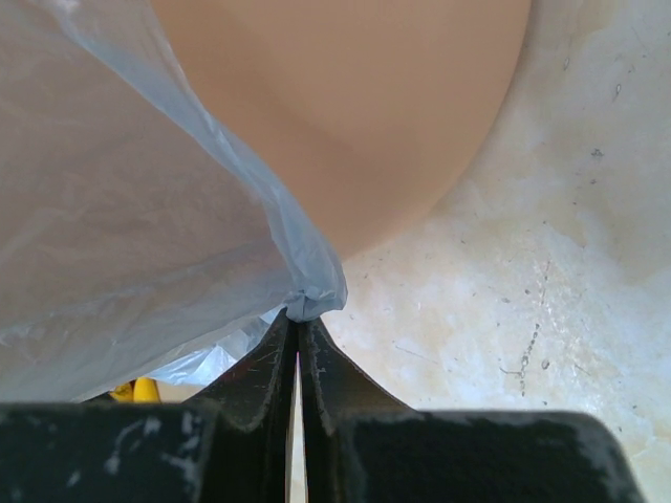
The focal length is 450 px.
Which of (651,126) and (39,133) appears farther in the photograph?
(39,133)

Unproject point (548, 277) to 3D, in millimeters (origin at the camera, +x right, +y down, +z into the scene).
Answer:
(75, 9, 164)

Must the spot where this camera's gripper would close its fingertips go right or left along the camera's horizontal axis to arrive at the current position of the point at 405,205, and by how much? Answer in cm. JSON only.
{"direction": "right", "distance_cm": 4.1}

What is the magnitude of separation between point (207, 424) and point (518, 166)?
15.6cm

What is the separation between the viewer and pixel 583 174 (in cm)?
14.8

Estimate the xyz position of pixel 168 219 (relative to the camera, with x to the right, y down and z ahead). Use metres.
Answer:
(-0.068, -0.013, 0.180)

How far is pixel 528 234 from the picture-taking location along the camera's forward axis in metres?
0.166

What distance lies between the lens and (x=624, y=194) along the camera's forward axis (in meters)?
0.141

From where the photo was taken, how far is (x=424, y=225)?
0.200 meters

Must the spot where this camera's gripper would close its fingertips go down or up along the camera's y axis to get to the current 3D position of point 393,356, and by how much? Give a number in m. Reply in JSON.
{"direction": "down", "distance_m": 0.032}

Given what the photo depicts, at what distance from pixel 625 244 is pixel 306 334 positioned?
0.104 m

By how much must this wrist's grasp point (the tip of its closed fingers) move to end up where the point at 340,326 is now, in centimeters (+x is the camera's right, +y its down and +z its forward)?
(1.4, 2.1, 11.0)

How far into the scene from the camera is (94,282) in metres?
0.179

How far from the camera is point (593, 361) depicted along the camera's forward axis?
159 millimetres

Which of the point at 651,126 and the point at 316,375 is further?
the point at 651,126

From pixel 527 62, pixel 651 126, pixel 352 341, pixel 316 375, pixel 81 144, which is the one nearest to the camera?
pixel 316 375

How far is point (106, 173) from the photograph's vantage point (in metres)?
0.178

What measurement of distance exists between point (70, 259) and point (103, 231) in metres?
0.017

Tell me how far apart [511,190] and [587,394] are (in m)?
0.077

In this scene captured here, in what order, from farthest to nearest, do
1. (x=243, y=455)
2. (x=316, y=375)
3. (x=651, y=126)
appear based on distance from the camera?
1. (x=651, y=126)
2. (x=316, y=375)
3. (x=243, y=455)

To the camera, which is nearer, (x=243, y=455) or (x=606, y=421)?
(x=243, y=455)

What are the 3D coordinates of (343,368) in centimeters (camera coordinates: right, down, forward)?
(0.2, 2.4, 9.5)

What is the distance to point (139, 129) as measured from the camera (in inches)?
6.95

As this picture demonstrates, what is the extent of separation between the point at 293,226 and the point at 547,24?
0.103 metres

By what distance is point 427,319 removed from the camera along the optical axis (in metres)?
0.210

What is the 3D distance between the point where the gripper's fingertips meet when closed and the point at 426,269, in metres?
0.077
